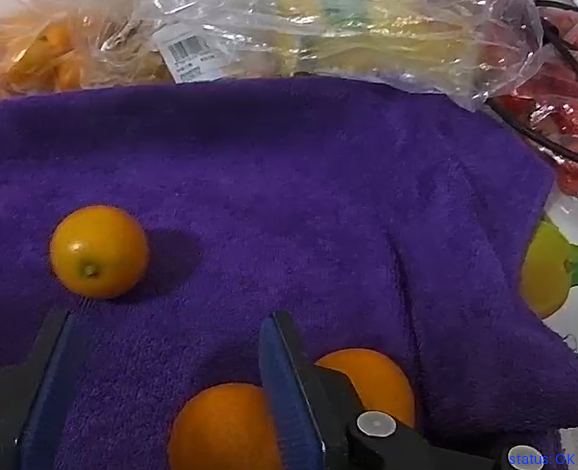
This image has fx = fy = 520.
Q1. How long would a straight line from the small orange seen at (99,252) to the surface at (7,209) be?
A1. 85 mm

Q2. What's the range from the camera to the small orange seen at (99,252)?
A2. 156 mm

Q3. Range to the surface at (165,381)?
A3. 152 mm

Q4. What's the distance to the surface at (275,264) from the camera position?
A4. 187 mm

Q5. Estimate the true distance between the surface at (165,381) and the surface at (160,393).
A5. 5 mm

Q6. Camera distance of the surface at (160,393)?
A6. 149 mm

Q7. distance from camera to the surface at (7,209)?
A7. 207 mm

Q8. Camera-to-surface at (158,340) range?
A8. 163 mm

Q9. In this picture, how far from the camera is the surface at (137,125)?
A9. 222 mm

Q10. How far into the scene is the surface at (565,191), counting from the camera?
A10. 214 mm

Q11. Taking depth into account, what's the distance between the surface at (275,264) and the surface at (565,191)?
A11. 139 mm

